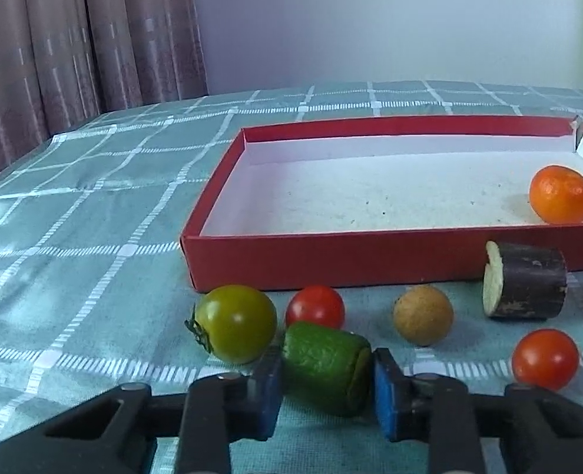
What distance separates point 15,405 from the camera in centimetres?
16.2

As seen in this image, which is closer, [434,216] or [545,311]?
[545,311]

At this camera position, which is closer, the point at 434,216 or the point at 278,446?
the point at 278,446

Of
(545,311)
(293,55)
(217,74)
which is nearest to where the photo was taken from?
(545,311)

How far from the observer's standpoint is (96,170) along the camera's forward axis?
43.8 centimetres

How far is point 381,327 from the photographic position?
19.5 cm

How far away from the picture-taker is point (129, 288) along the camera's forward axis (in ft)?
0.797

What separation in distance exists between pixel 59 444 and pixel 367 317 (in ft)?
0.519

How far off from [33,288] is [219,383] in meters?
0.216

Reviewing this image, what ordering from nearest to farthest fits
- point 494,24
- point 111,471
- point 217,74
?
point 111,471 → point 494,24 → point 217,74

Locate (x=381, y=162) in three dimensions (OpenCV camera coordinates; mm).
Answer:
(75, -62, 358)

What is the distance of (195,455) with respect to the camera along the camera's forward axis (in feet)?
0.225

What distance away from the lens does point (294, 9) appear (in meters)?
1.152

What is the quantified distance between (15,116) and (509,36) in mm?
1218

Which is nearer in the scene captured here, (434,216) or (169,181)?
(434,216)

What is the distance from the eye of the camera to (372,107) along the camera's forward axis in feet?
1.723

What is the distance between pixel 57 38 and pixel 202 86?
0.630 metres

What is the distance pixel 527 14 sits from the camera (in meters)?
0.916

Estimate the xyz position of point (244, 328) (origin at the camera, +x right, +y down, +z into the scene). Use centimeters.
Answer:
(-1.9, 3.7, 17.4)

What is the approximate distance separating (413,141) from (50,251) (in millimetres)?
309

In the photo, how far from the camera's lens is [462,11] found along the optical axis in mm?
986

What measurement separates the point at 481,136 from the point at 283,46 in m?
1.009

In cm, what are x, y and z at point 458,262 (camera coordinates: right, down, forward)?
(8.2, 1.2, 20.5)
